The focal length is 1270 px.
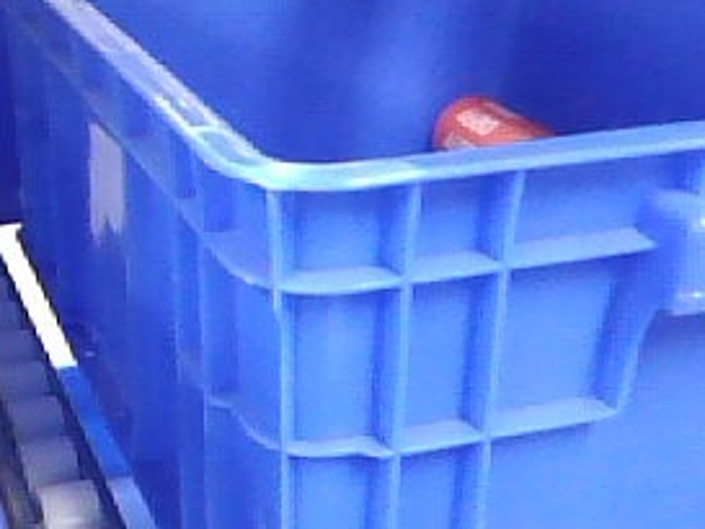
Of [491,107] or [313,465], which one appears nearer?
[313,465]

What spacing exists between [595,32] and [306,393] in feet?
1.370

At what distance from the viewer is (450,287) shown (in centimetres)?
33.7

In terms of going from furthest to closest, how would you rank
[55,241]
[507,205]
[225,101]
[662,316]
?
[225,101]
[55,241]
[662,316]
[507,205]

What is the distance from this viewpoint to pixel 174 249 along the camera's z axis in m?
0.381

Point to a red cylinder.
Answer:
(491, 125)

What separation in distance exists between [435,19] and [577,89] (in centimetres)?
8.8

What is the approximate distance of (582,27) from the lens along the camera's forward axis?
0.712m

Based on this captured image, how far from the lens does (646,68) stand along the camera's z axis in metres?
0.670

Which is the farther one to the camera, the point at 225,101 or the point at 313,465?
the point at 225,101

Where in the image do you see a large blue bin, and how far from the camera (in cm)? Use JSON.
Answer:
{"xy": [473, 279], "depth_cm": 33.8}

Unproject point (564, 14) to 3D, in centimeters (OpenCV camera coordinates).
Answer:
(10.9, -13.2, 72.5)

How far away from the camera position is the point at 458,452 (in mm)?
360

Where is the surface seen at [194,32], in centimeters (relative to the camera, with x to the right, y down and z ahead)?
(-8.3, -12.3, 68.2)

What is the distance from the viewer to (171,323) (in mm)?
409

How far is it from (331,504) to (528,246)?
0.284 ft

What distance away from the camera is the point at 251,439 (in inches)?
14.07

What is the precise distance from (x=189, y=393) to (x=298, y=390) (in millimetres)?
65

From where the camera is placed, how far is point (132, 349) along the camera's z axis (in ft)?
1.551
